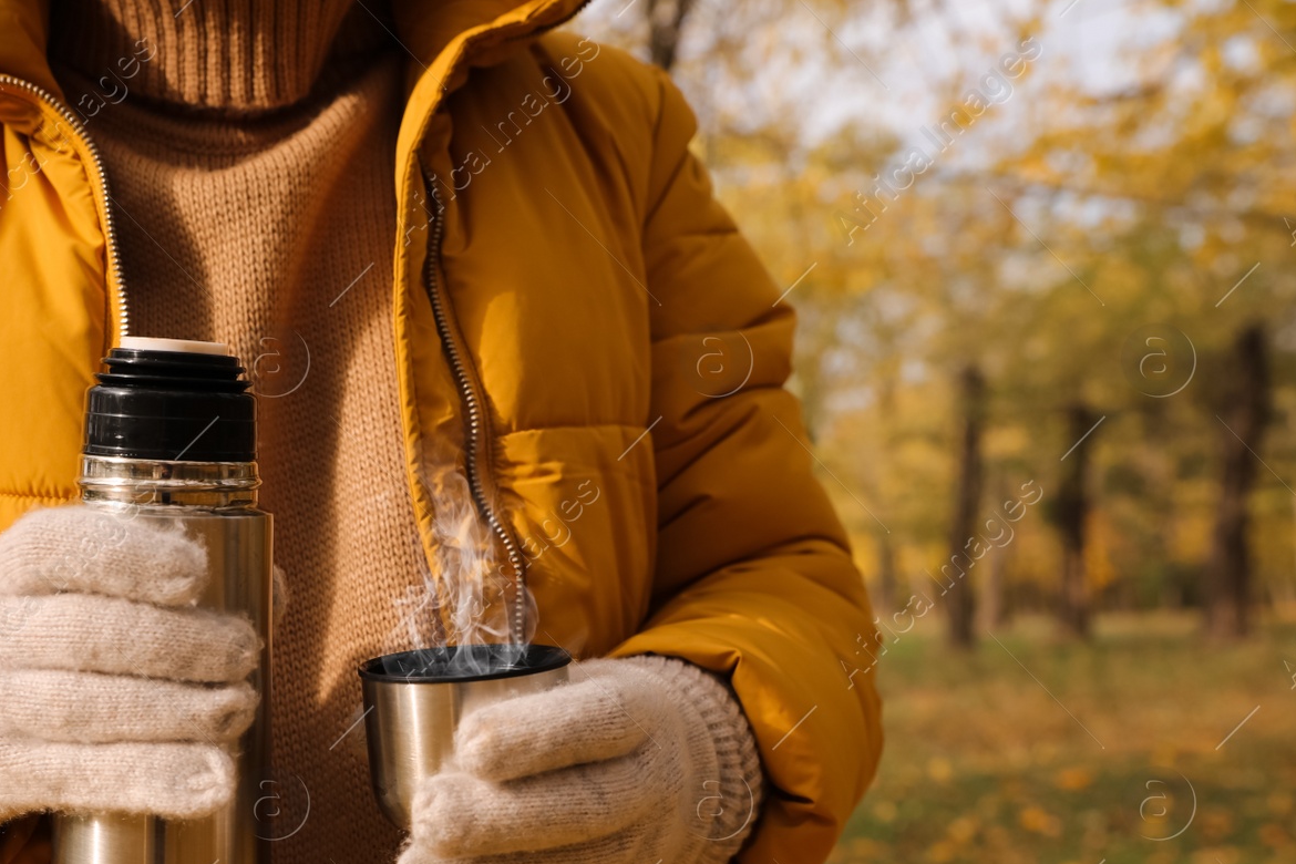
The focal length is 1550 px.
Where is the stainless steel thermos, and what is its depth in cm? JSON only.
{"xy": [209, 860], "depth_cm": 58.5}
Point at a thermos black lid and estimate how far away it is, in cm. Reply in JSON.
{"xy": [172, 402], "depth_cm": 53.2}
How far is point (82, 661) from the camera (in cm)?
54.9
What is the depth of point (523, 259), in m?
0.717
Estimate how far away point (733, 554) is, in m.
0.786
